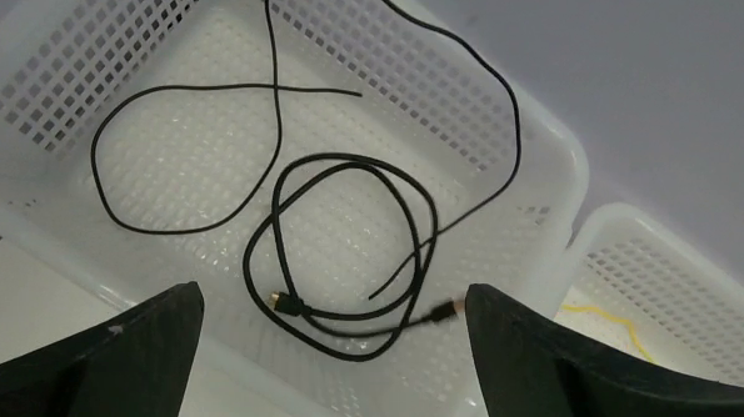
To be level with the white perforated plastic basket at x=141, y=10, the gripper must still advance 24.5 cm.
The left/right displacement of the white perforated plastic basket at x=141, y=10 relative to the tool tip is 13.5 cm to the left.
